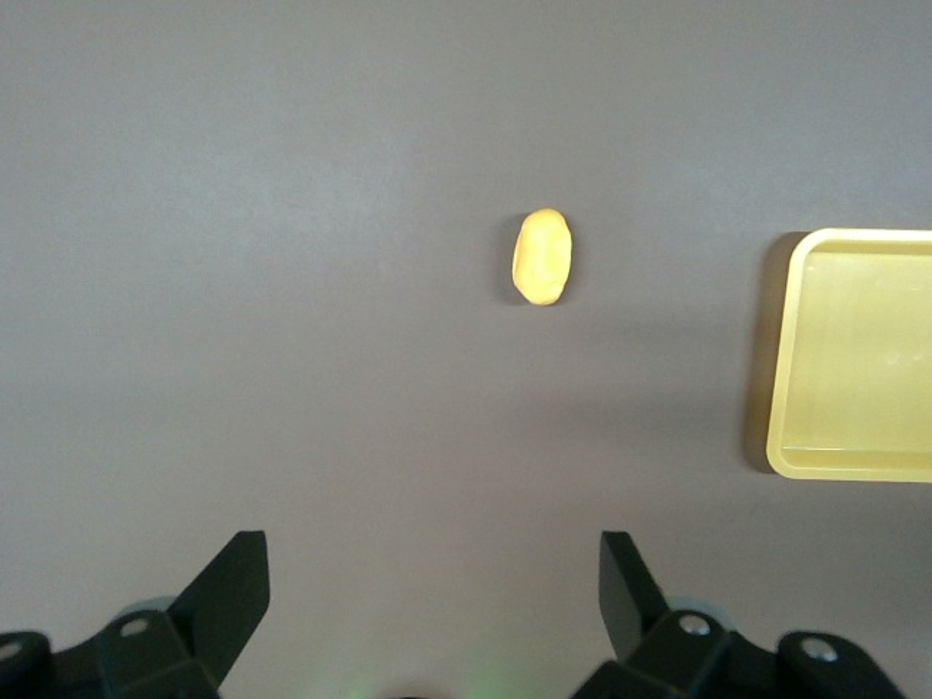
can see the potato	Yes.
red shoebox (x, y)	Red shoebox not visible.
